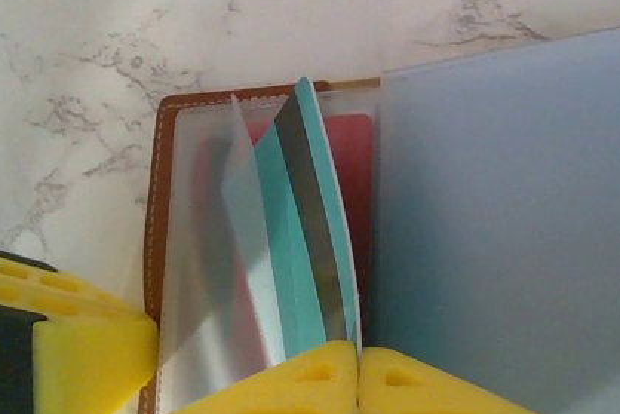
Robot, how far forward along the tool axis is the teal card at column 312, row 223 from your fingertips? 0.021 m
